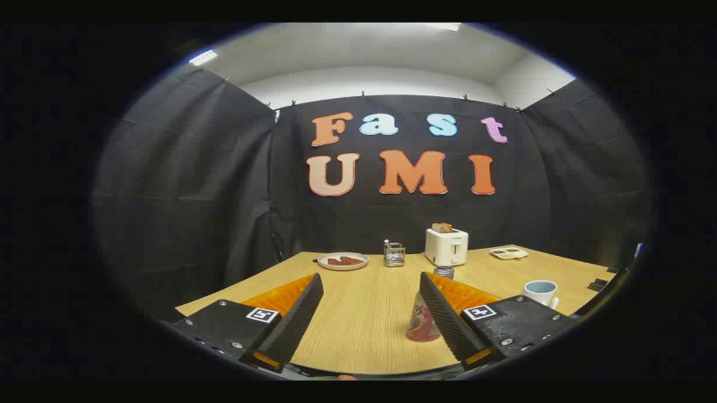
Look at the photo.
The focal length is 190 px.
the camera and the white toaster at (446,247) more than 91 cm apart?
no

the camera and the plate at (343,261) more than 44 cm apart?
yes

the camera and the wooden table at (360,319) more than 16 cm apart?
yes

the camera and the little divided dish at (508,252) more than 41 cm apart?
yes

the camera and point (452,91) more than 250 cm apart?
no

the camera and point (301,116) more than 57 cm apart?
yes

